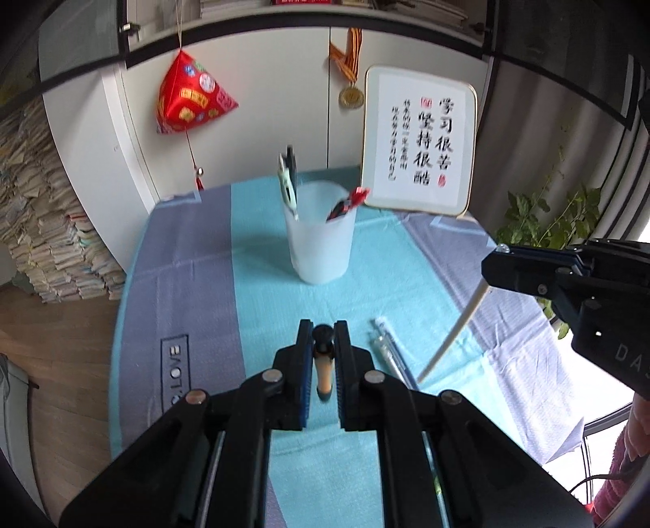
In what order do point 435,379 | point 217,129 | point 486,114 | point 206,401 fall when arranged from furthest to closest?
point 486,114 → point 217,129 → point 435,379 → point 206,401

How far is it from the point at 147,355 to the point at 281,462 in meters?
0.19

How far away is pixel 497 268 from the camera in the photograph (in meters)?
0.10

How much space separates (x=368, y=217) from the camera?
376 mm

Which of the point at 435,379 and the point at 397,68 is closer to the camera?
the point at 435,379

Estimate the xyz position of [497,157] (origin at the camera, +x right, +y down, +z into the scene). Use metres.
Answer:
(0.608, -0.385, 0.673)

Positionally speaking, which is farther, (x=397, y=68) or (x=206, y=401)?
(x=397, y=68)

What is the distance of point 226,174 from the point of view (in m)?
0.62

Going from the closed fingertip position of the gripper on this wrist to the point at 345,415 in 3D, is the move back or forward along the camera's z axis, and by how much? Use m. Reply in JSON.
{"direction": "back", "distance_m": 0.061}

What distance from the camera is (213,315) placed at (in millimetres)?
263

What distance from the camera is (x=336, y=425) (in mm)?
192

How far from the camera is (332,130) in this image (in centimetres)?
60.8

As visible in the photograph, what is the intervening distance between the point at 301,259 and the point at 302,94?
483 millimetres

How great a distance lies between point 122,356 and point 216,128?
1.804 feet

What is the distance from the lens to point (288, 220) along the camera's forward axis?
0.793ft

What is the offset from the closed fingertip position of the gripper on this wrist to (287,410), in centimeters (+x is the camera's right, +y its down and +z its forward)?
(-1.2, 1.1, -6.2)

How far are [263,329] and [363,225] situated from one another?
0.21 metres

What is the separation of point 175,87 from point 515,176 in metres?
0.97

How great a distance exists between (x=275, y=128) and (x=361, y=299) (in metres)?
0.51

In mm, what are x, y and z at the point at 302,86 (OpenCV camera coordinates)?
(-61, -438, 494)

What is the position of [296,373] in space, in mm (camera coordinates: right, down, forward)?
(-11, 38, 82)

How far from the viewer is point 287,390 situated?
75 mm

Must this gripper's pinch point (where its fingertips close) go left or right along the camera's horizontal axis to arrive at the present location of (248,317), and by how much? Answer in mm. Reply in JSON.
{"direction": "left", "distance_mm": 87}

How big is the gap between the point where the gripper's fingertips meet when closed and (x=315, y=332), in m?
0.02

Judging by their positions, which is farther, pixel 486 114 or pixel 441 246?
pixel 486 114

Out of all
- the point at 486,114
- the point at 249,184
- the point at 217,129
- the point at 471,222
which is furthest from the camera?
the point at 486,114

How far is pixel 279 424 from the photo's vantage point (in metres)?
0.07
